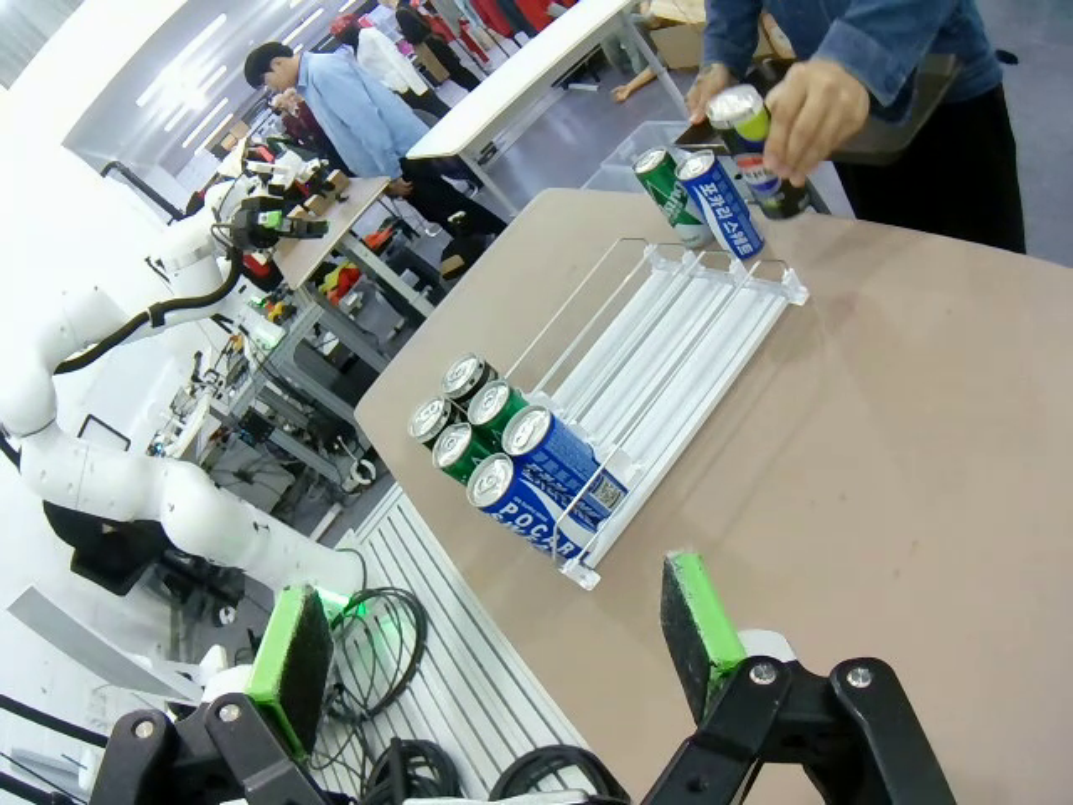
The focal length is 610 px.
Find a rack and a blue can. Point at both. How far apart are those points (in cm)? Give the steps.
Rack: at (654, 359), depth: about 68.0 cm
Blue can: at (557, 460), depth: about 51.9 cm
Difference across the image: about 15.3 cm
Depth difference = 68.0 - 51.9 = 16.1 cm
Straight-line distance = sqrt(difference across the image^2 + depth difference^2) = sqrt(15.3^2 + 16.1^2) = 22.2 cm
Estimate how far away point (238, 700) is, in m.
0.084
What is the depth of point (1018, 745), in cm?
25.9
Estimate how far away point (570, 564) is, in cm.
56.3
